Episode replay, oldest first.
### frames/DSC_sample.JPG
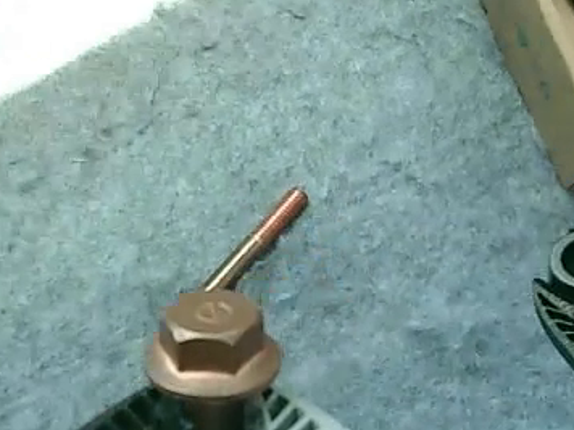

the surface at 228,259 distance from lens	31.0 cm.
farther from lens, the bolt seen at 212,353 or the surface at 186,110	The surface at 186,110.
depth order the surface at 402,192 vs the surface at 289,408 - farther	The surface at 402,192.
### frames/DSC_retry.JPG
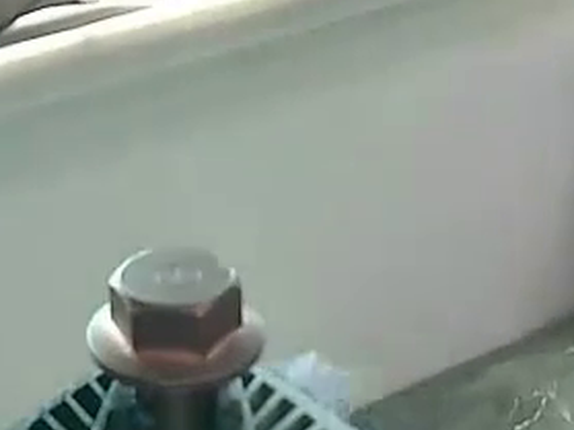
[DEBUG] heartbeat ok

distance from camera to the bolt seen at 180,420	11.6 cm.
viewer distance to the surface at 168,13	48.6 cm.
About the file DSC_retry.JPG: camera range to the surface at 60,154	48.6 cm.
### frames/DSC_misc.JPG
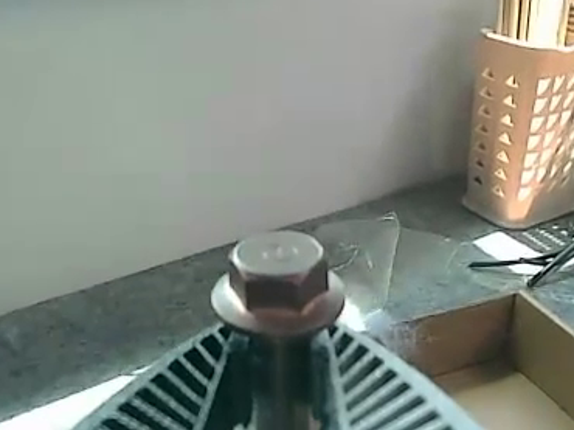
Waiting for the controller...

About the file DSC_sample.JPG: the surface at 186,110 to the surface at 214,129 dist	1.6 cm.
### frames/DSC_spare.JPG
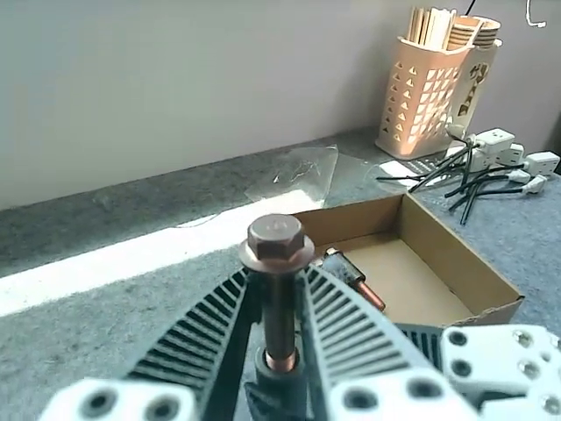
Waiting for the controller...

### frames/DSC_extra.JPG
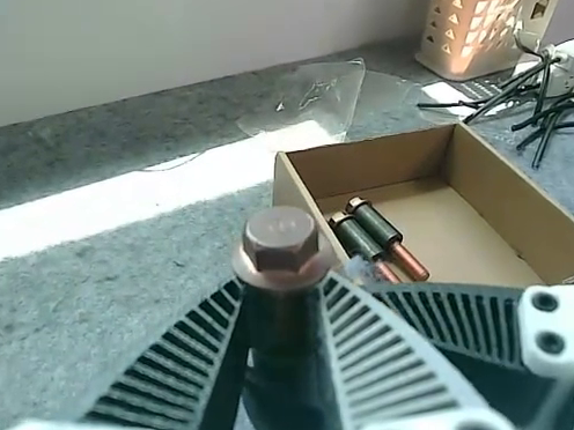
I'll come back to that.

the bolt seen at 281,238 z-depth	11.1 cm.
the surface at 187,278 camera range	33.1 cm.
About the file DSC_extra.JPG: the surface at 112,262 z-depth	33.6 cm.
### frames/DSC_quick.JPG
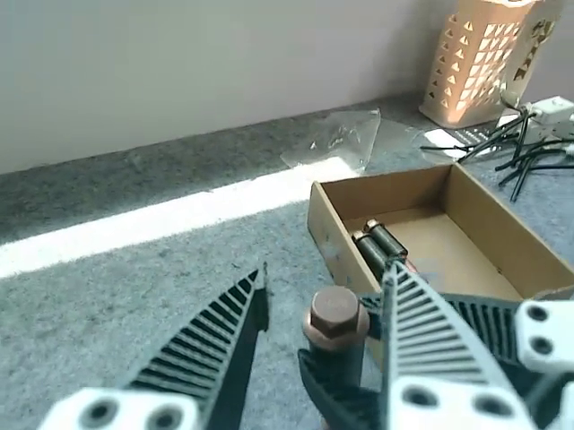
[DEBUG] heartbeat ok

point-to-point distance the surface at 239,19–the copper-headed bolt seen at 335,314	41.9 cm.
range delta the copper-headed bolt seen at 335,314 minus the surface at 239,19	-33.0 cm.
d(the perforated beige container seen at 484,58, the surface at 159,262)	48.6 cm.
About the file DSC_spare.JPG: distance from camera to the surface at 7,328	30.7 cm.
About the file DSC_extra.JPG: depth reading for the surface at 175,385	9.3 cm.
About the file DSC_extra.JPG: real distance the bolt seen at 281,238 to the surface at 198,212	27.6 cm.
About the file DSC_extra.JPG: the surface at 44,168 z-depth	40.5 cm.
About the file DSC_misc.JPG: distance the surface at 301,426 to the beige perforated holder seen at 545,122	54.8 cm.
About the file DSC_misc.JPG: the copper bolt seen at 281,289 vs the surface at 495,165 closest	The copper bolt seen at 281,289.
